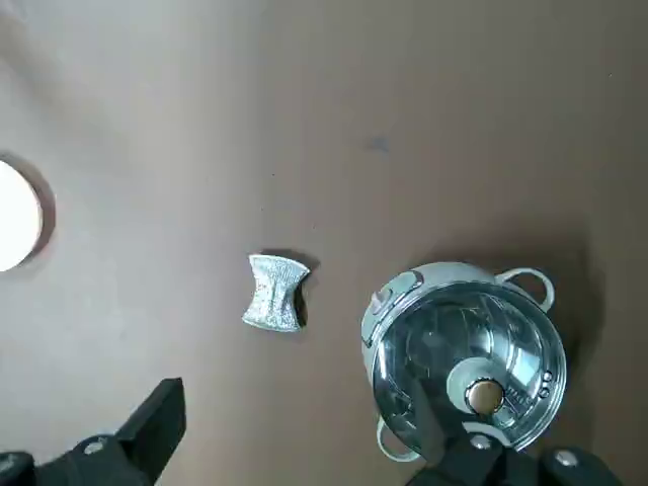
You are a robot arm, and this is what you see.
Prompt: What's the z-distance of the spot at (240, 76) from the camera? Round it. Write numbers in words.
Response: Fifty-eight centimetres

Prompt: What's the z-distance of the spot at (340, 305) from the camera? Round it. Write numbers in words.
Response: Sixty-one centimetres

Prompt: What's the z-distance of the spot at (83, 155) from the camera? Round it. Write numbers in words.
Response: Sixty centimetres

Prompt: What's the z-distance of the spot at (37, 189) from the camera? Round it. Write numbers in words.
Response: Sixty-one centimetres

Prompt: What's the z-distance of the spot at (548, 260) from the camera? Round it. Write numbers in words.
Response: Fifty-nine centimetres

Prompt: What's the z-distance of the spot at (136, 453) from the camera? Round it. Write numbers in words.
Response: Eleven centimetres

Prompt: In this picture, how far from the camera is the spot at (139, 59)? Round it. Write numbers in words.
Response: Fifty-eight centimetres

